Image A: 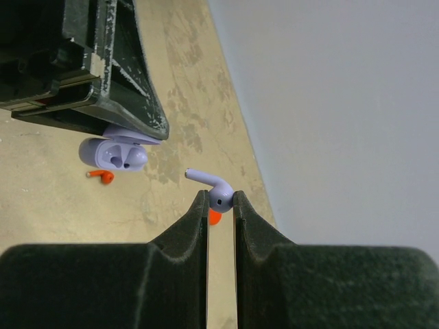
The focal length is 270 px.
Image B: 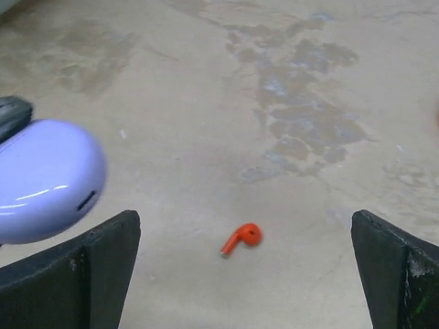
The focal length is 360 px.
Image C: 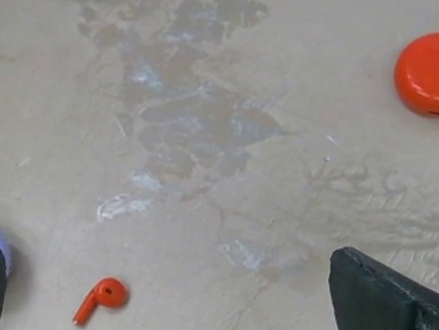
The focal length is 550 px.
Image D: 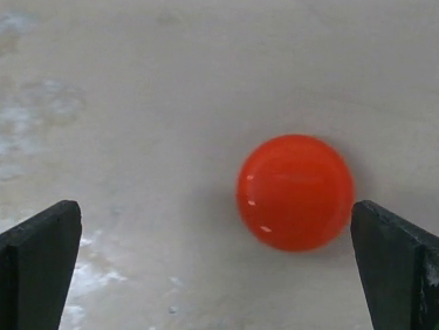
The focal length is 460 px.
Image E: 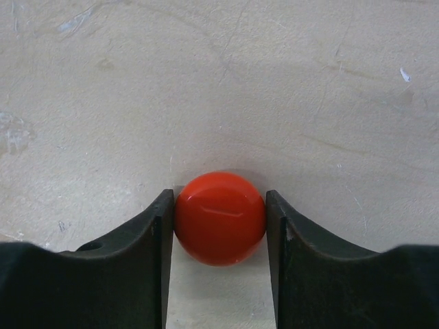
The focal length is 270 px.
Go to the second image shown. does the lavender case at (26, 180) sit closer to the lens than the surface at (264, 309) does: yes
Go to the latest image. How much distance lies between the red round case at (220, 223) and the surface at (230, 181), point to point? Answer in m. 0.021
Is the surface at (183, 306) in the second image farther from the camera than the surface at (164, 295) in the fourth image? yes
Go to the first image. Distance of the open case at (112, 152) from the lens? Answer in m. 0.187
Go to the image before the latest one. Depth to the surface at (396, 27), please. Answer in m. 0.206
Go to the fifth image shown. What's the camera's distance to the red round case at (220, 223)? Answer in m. 0.131
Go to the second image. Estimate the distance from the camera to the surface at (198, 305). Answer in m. 0.249
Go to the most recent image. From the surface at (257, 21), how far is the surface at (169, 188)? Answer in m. 0.110
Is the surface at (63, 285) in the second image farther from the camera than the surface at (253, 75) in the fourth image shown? no
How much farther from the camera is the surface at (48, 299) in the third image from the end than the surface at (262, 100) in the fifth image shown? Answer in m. 0.138
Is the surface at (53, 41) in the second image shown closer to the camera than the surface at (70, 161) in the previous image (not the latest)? no
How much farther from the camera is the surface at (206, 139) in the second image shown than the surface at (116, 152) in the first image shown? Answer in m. 0.117
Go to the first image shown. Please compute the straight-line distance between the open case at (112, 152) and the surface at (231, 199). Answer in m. 0.096
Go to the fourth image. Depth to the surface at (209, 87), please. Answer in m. 0.218
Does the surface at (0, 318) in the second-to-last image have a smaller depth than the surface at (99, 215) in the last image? yes
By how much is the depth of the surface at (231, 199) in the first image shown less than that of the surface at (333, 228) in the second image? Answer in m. 0.124
